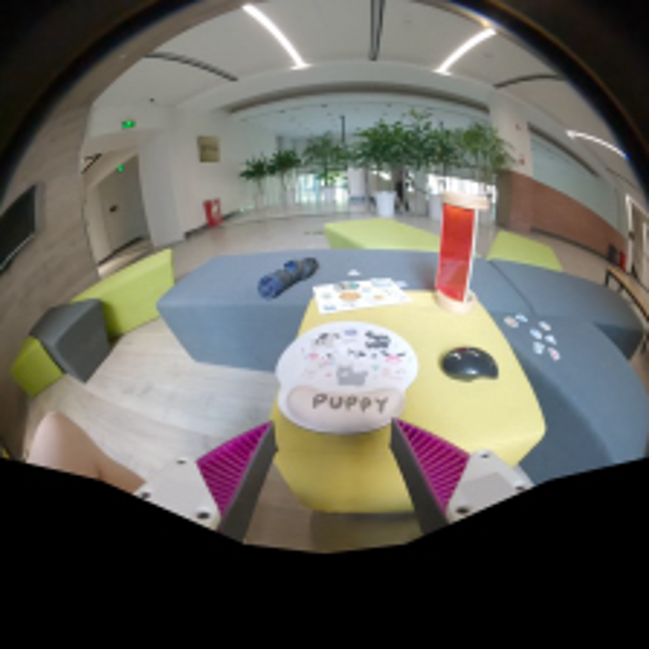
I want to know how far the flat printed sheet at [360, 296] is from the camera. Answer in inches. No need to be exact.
23 in

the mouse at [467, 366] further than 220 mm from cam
yes

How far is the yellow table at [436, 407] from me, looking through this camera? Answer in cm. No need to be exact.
31 cm

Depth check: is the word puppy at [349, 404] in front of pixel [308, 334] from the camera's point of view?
yes

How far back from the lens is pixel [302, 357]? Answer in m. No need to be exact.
0.42 m

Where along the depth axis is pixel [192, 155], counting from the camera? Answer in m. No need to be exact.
3.80 m

